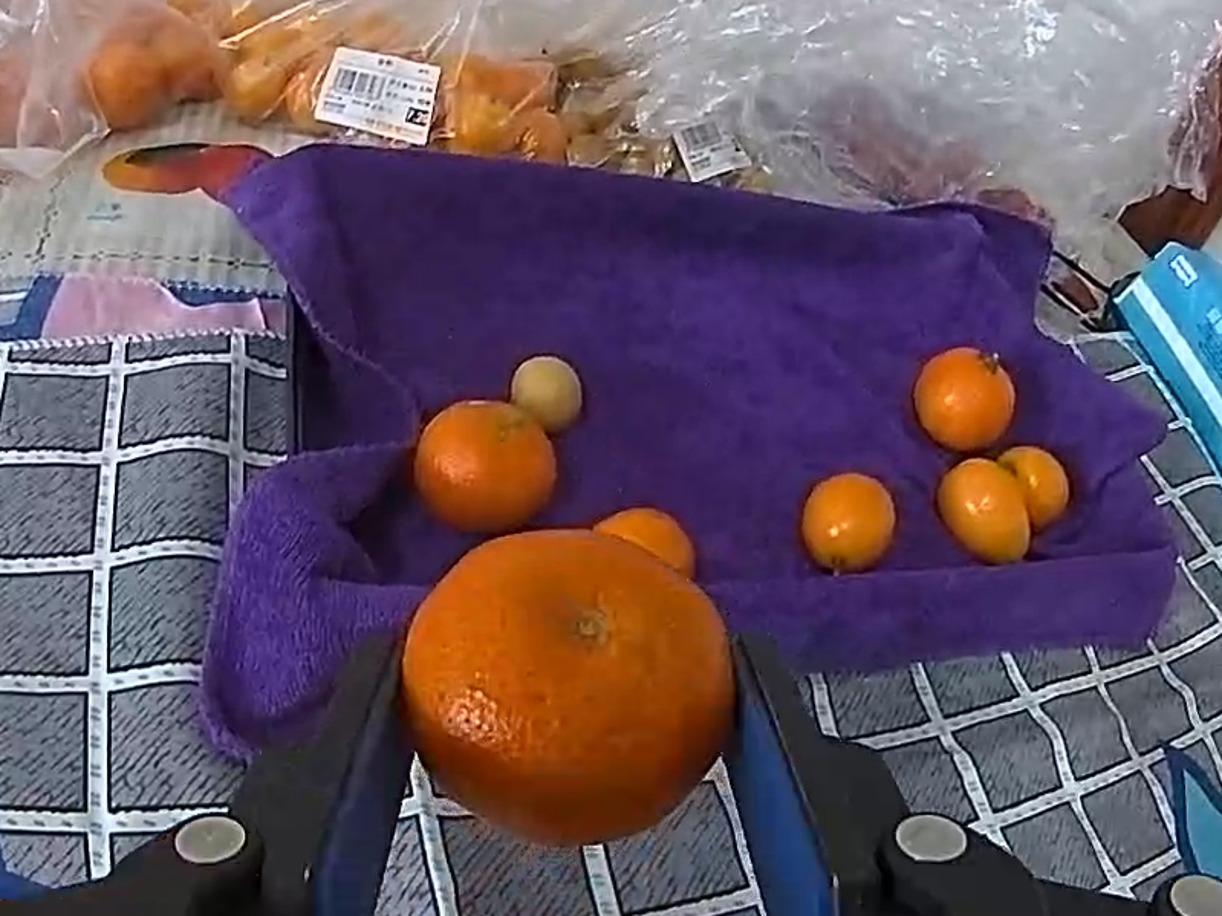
<question>Give an estimate of the distance between the purple towel located at (748, 343) and the orange located at (569, 681). Give it in millimeters. Just the number.</question>
<answer>294</answer>
<question>how wide the orange located at (569, 681) is, in millimeters? Just the number.</question>
<answer>39</answer>
<question>Say the depth of the orange located at (569, 681). Give it in millimeters. Just the number.</question>
<answer>99</answer>
<question>Can you tell how far the purple towel is from the camera, in millimeters? Just the number.</question>
<answer>378</answer>
